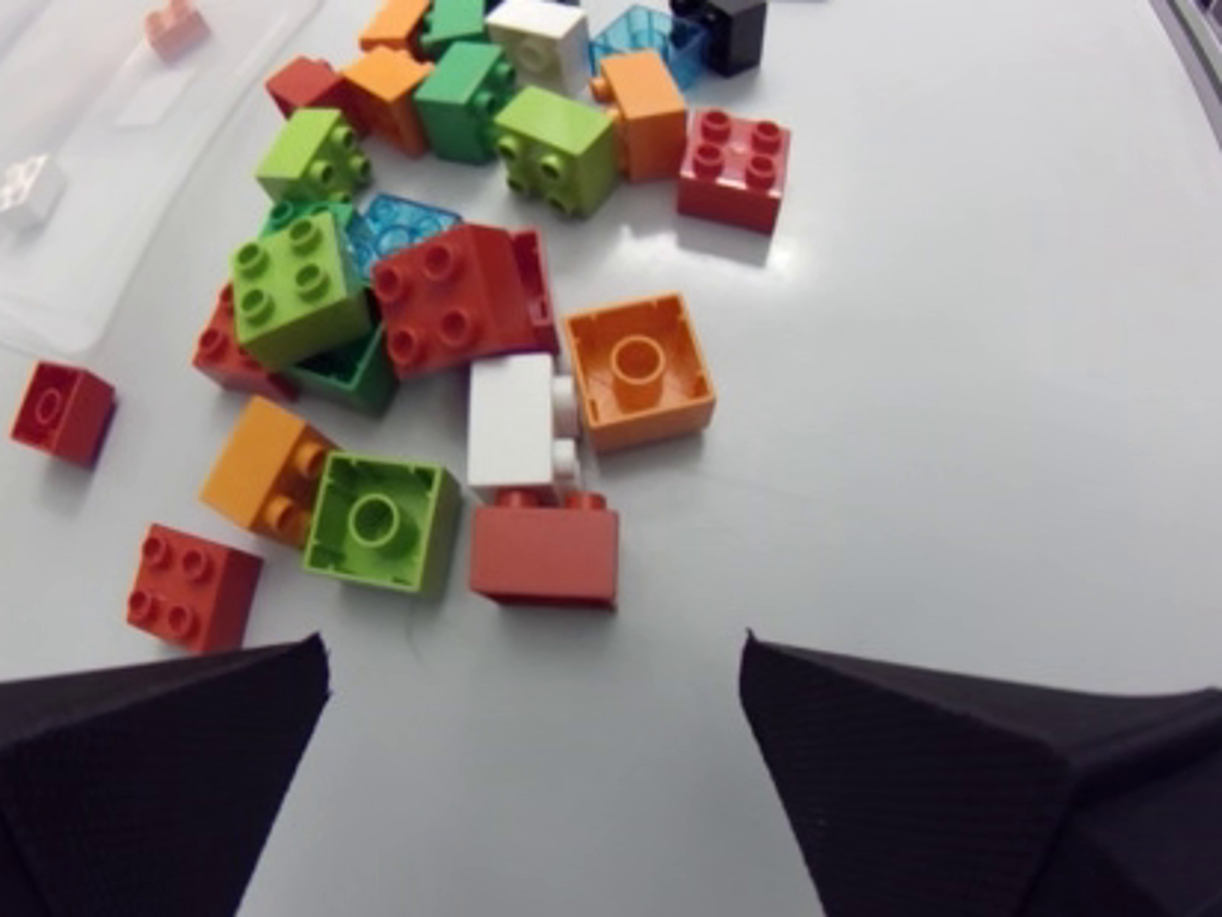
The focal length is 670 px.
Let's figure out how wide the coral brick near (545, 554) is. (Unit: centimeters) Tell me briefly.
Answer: About 2.1 cm.
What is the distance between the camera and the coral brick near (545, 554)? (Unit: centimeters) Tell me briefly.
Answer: 14.2 cm.
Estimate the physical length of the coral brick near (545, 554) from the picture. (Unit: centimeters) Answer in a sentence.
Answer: It's 3.1 cm long.
